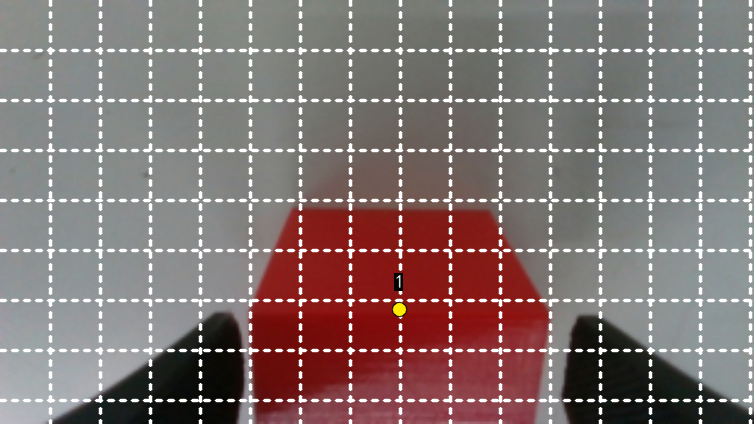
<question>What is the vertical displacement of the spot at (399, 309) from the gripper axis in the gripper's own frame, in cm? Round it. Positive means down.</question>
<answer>-2</answer>
